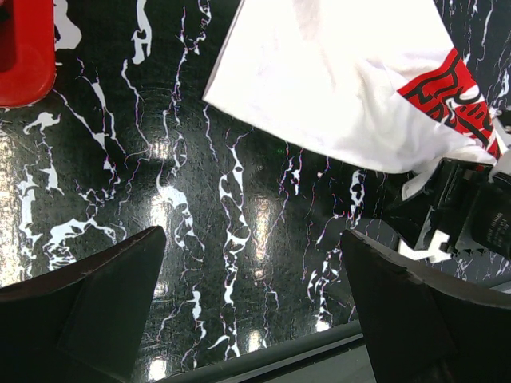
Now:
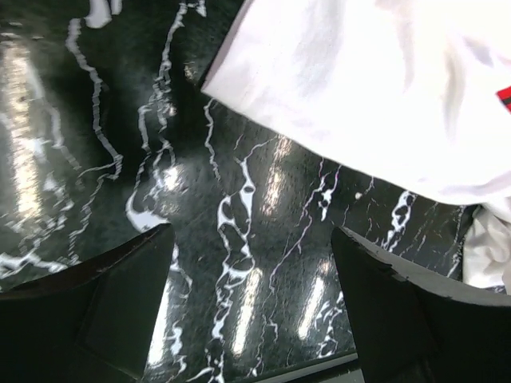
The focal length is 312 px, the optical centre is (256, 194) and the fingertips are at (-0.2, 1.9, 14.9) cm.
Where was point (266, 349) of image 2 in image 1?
[271, 319]
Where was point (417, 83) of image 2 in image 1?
[340, 87]
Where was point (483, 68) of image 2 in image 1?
[381, 74]
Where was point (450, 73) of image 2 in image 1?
[361, 80]
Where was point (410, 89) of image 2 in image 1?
[337, 91]
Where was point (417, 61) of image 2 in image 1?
[336, 73]
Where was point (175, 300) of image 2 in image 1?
[193, 263]
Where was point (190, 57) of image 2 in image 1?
[192, 79]
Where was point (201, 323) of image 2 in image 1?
[215, 288]
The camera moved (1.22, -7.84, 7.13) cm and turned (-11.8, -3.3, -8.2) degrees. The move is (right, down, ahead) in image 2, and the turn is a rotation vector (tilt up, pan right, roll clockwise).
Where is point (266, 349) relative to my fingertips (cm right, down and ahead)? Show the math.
In image 1: (271, 319)
Lens distortion: small
With the camera's turn undone = (271, 319) rotated by (11.8, 3.3, 8.2) degrees = (275, 252)
Disparity in y = 252 - 349 = -97 px
Pixels from centre = 252 - 194 = 58 px
Depth = (focal length * move down - pixels from centre * move ahead) / disparity = (312 * (-7.84) - 58 * 7.13) / (-97) = (-2446.08 - 413.54) / (-97) = -2859.62 / (-97) = 29.5 cm
Right of the camera ≈ 0.9 cm
Down from the camera ≈ 14.8 cm
Offset = (right, down, depth) - fingertips = (0.9, 14.8, 29.5) - (-0.2, 1.9, 14.9) = (1.1, 12.9, 14.6) cm
Between the fingers? no
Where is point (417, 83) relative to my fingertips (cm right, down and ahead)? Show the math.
In image 1: (340, 87)
Lens distortion: small
With the camera's turn undone = (340, 87) rotated by (11.8, 3.3, 8.2) degrees = (390, 22)
Disparity in y = 22 - 83 = -61 px
Pixels from centre = 22 - 194 = -172 px
Depth = (focal length * move down - pixels from centre * move ahead) / disparity = (312 * (-7.84) - (-172) * 7.13) / (-61) = (-2446.08 - (-1226.36)) / (-61) = -1219.72 / (-61) = 20.0 cm
Right of the camera ≈ 10.5 cm
Down from the camera ≈ -7.2 cm
Offset = (right, down, depth) - fingertips = (10.5, -7.2, 20.0) - (-0.2, 1.9, 14.9) = (10.7, -9.1, 5.1) cm
Between the fingers? no
